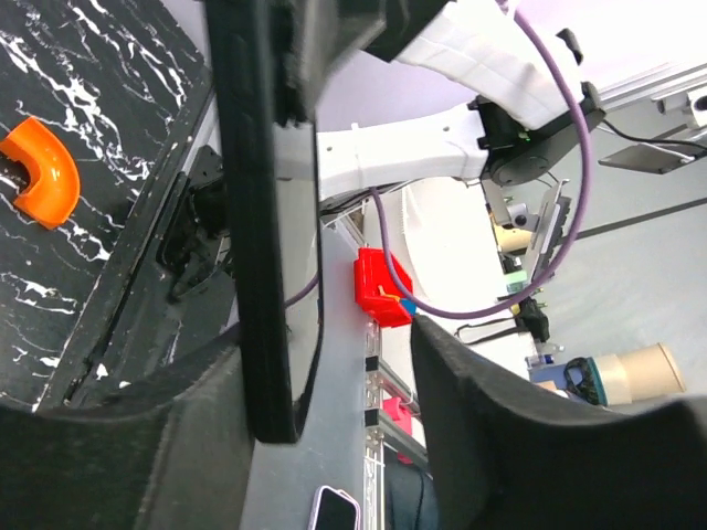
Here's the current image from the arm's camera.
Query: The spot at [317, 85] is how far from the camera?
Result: About 11cm
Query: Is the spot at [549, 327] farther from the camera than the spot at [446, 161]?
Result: Yes
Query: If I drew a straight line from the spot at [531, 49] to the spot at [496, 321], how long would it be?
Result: About 232cm
